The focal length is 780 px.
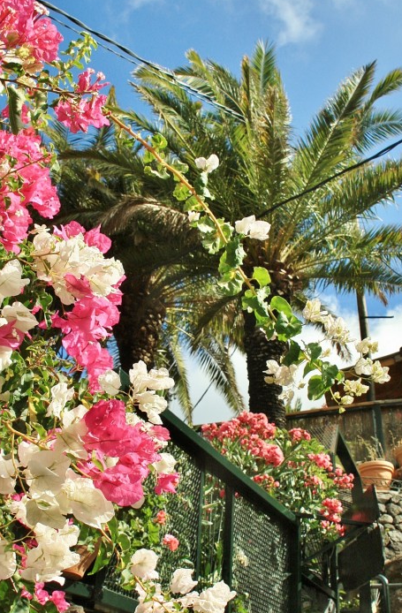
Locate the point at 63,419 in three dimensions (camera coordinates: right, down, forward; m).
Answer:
(-0.28, 0.23, 1.58)

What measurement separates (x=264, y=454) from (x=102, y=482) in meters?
5.54

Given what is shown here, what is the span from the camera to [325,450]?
27.6 ft

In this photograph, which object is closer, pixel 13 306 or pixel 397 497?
pixel 13 306

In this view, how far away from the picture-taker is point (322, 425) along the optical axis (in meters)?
14.6

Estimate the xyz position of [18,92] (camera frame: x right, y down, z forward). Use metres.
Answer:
(-0.48, -0.56, 2.10)

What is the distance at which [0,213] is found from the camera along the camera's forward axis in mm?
1844

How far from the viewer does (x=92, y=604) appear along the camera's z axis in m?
3.33

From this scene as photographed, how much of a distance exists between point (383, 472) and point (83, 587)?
1060cm

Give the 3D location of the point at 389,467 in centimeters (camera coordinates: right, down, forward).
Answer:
(320, 274, 1316)

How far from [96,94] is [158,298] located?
943 centimetres

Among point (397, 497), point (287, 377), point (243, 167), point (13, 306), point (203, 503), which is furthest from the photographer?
point (397, 497)

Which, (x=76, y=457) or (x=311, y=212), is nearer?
(x=76, y=457)

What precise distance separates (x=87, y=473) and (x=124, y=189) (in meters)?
11.2

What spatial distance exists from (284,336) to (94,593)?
160 cm

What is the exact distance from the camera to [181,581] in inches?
101

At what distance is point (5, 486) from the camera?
1394 mm

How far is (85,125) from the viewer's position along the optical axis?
232 centimetres

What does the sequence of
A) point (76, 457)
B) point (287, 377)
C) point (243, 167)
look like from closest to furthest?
point (76, 457), point (287, 377), point (243, 167)

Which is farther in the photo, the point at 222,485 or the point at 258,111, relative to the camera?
the point at 258,111

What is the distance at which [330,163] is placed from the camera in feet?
35.9

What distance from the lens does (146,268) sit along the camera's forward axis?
37.2 ft

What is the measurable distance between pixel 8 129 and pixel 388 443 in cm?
1359
